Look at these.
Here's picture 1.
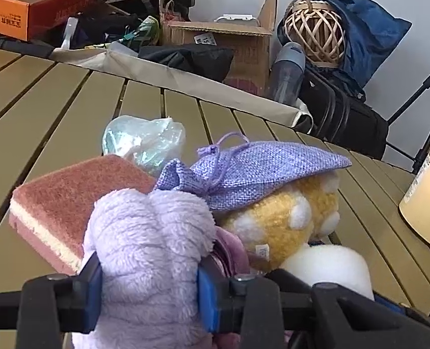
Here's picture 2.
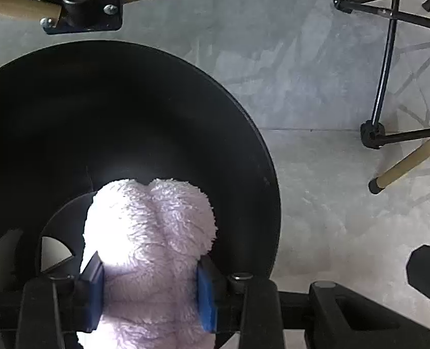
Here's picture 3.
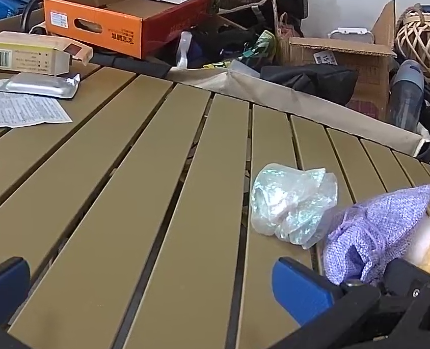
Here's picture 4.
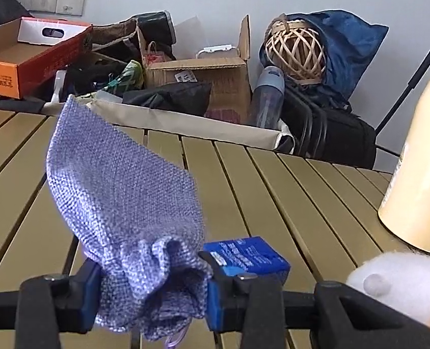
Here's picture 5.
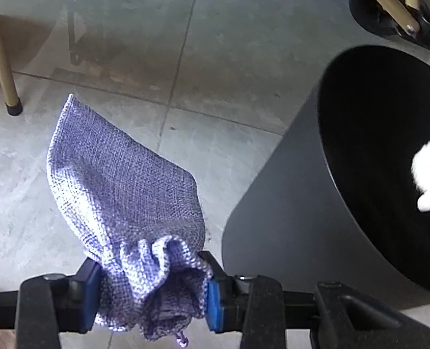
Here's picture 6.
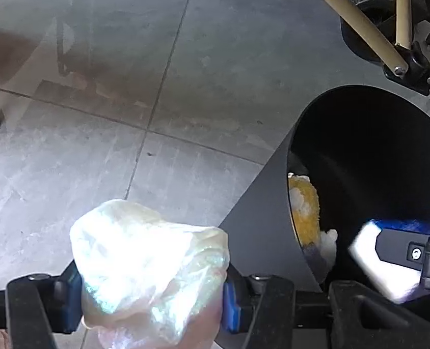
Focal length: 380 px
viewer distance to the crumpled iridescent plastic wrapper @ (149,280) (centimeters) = 11.4
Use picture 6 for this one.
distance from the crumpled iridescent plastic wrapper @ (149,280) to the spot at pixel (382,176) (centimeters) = 33.7
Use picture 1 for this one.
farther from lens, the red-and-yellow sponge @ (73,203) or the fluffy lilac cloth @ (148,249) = red-and-yellow sponge
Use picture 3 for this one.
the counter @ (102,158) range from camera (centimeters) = 33.8
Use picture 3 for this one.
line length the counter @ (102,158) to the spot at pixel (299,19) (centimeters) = 74.3
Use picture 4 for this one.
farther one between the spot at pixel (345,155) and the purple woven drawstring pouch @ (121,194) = spot at pixel (345,155)
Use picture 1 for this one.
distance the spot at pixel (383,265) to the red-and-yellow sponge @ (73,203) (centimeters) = 30.7
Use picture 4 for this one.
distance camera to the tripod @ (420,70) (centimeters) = 108.7
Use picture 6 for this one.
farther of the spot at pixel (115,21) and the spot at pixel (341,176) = spot at pixel (115,21)
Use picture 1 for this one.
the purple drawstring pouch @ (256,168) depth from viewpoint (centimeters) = 22.9
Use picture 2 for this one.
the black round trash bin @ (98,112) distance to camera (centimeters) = 30.9
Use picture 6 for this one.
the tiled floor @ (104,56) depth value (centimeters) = 58.7
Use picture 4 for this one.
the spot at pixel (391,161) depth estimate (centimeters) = 129.7
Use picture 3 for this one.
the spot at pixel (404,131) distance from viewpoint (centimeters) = 61.5
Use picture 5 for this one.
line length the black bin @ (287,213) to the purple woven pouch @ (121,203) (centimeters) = 15.2
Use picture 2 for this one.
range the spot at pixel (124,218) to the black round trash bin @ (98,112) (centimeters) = 19.8
